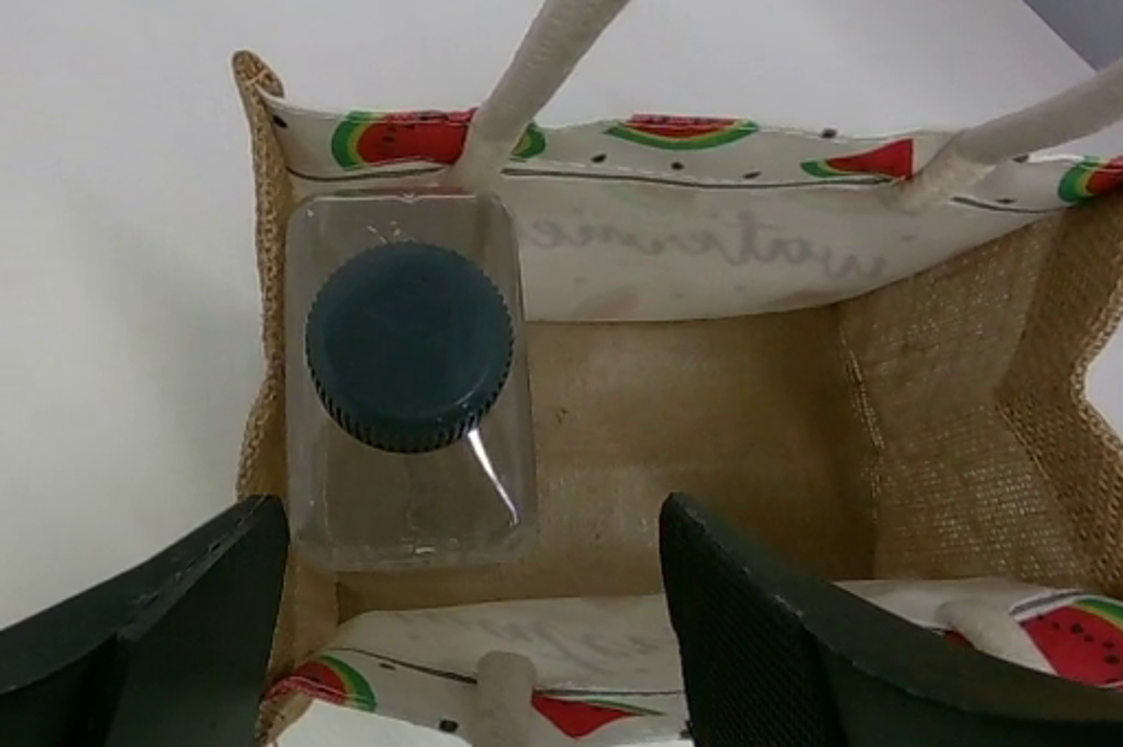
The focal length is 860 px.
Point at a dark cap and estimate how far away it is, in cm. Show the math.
Pixel: (407, 352)
Opposite edges: (344, 430), (470, 261)
Size in pixels = sqrt((470 - 344)^2 + (430 - 261)^2) = 211 px
Physical size ≈ 3.6 cm
Distance = focal length * physical size / size in pixels = 860 * 3.6 / 211 = 14.7 cm
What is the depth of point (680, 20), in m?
0.374
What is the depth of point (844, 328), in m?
0.322
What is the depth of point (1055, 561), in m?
0.204
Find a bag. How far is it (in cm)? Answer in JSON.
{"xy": [974, 383], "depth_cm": 23.0}
